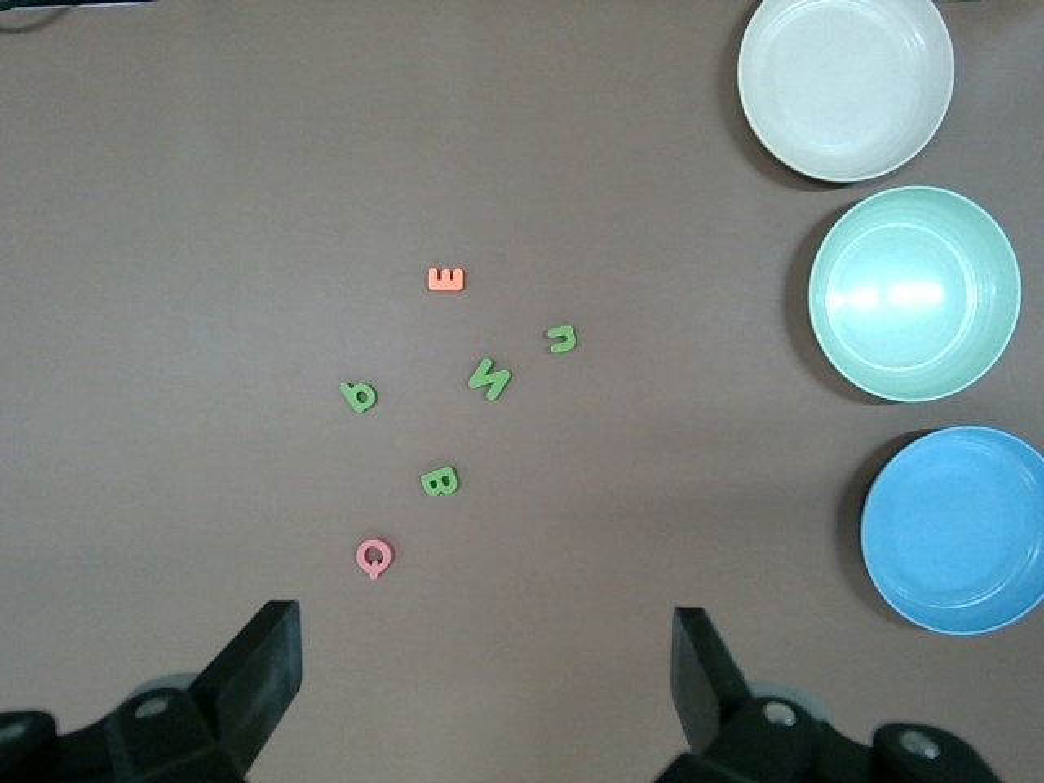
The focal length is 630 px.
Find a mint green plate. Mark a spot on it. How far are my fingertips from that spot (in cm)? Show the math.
Where the fingertips would meet: pixel (487, 637), depth ~ 16.4 cm
Mint green plate: pixel (915, 289), depth ~ 59.7 cm
Ahead = object depth - fingertip depth = 59.7 - 16.4 = 43.3 cm
Right of the fingertips ~ 38.1 cm
Down from the fingertips ~ -16.6 cm
Total distance = sqrt(ahead**2 + right**2 + down**2) = sqrt(43.3**2 + 38.1**2 + (-16.6)**2) = 60.0 cm
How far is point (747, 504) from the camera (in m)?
0.609
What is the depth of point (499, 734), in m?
0.615
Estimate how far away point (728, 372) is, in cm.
60.3
